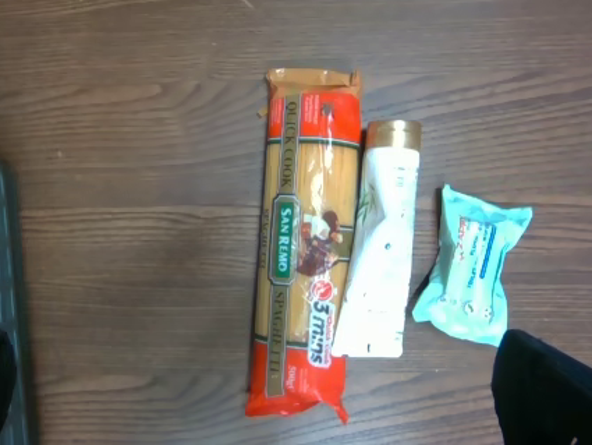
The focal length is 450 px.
[request] How far should the end effector advance along its axis to be level with the pale green wipes packet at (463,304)?
A: 4.4 inches
B: 9.5 inches
[reply] B
[request] Is the separation between the pasta bag at (308,214) and the tool tip below 8 inches?
A: No
B: Yes
[reply] A
[request] Give the horizontal offset in the image from the fingertips to the pale green wipes packet.
A: right: 7.5 inches
B: left: 7.5 inches
[reply] A
